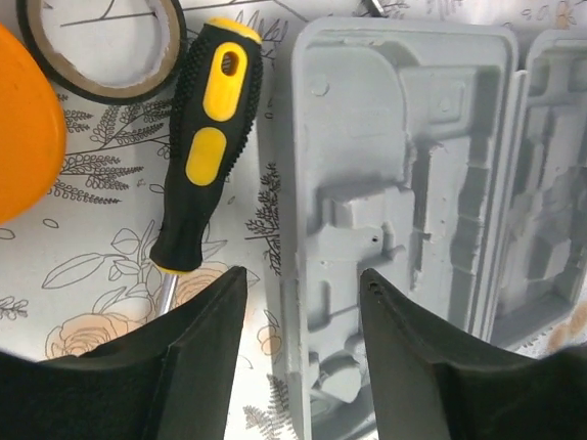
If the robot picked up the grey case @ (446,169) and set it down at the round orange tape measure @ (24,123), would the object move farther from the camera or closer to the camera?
closer
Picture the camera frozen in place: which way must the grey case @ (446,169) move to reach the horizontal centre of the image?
left
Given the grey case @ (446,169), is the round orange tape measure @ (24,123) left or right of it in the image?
left
